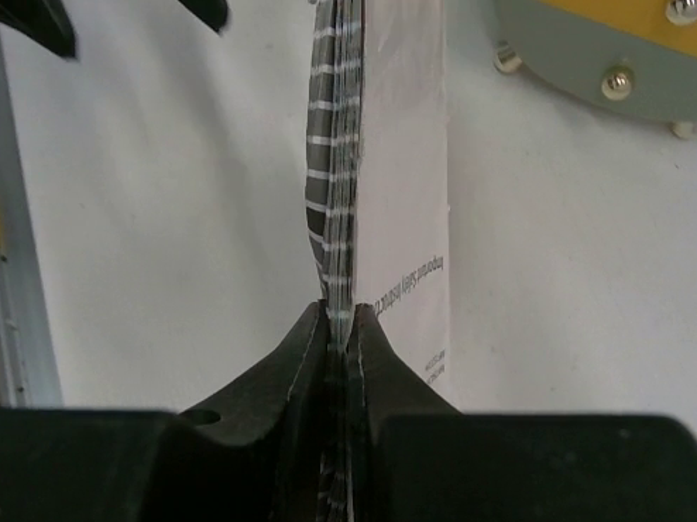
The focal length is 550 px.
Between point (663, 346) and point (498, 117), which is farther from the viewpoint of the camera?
point (498, 117)

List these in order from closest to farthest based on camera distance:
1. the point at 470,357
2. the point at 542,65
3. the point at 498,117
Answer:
the point at 470,357
the point at 542,65
the point at 498,117

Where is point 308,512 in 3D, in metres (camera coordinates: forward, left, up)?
(0.072, 0.005, -0.033)

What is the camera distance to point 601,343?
386 millimetres

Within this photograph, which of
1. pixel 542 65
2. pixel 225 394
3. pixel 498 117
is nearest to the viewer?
pixel 225 394

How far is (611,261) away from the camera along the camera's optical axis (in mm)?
405

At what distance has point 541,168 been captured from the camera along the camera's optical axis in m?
0.427

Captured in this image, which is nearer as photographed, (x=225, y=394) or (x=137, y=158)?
(x=225, y=394)

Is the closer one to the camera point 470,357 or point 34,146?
point 470,357

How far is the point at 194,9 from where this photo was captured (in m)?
0.305

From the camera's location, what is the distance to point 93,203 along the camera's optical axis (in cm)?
40.4

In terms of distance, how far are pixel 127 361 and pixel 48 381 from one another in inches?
2.06

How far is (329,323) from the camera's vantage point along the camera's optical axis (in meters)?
0.127

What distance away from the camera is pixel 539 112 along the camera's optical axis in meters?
0.442

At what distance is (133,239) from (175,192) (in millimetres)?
45

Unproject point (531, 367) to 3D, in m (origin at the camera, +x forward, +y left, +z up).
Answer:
(0.378, -0.127, -0.074)

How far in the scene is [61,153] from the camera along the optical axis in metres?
0.416

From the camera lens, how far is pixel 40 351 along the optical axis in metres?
0.371

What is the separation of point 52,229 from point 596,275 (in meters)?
0.394

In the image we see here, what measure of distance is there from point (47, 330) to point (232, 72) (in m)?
0.236

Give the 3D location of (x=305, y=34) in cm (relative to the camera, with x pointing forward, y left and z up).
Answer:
(45.7, 3.6, 18.8)

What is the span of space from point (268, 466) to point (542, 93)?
0.462 metres

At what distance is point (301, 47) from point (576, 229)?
10.36 inches
